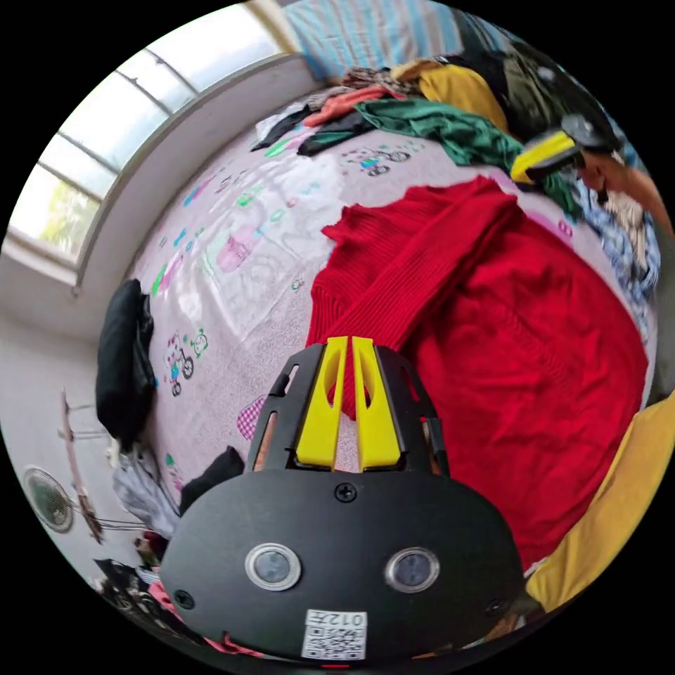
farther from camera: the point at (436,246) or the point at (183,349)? point at (183,349)
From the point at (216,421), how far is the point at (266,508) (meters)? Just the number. 0.444
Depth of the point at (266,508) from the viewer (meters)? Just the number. 0.041
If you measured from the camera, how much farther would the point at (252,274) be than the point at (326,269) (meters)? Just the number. 0.090
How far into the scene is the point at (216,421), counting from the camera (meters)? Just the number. 0.377
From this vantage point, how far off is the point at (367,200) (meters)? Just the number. 0.368
